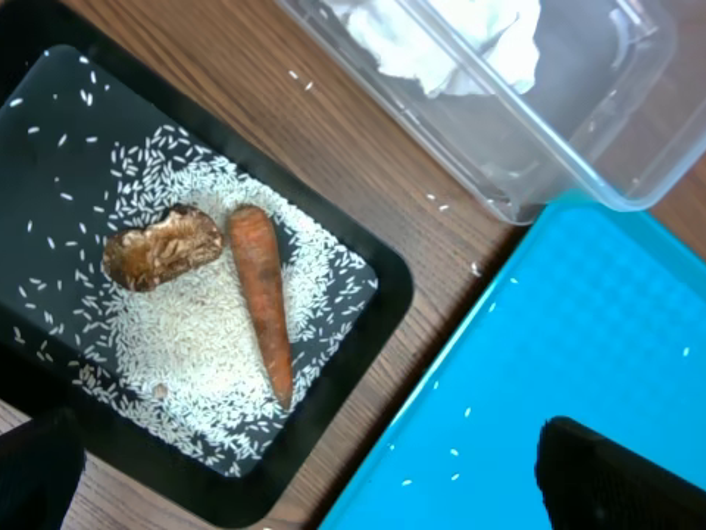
Query: depth check: the surface at [258, 417] beyond the surface at [75, 464]?
Result: yes
Query: Given the surface at [583, 100] and the surface at [247, 408], return the one farther from the camera.
Result: the surface at [583, 100]
Query: Length of the straight line joining the surface at [583, 100] and the surface at [512, 274]? (in cm)
Result: 13.2 cm
Query: Estimate the distance between the camera and the surface at [512, 274]. (in cm)
Result: 34.2 cm
Query: distance from camera to the surface at [337, 380]? (in cm)
Result: 30.0 cm
Query: Please tell me the depth of the surface at [516, 258] as seen from the camera. (in cm)
Result: 33.9 cm
Query: For the log: distance between the surface at [258, 417] and the surface at [75, 464]? (in cm)
Result: 22.0 cm
